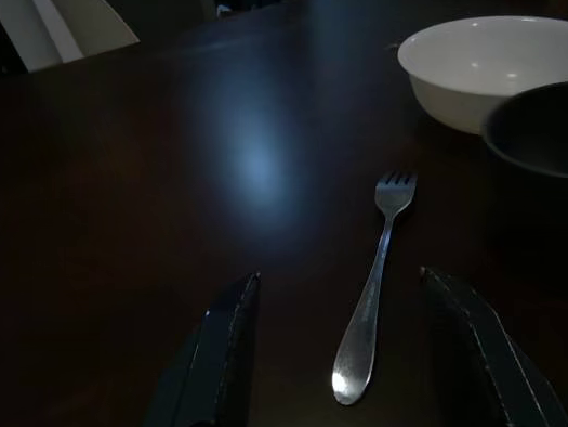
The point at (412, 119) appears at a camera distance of 35.0 centimetres.
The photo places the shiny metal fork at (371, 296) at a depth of 21.9 centimetres.
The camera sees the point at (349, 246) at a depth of 25.3 centimetres.
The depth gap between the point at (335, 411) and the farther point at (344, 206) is 9.9 centimetres.
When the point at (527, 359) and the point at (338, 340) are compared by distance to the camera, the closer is the point at (527, 359).
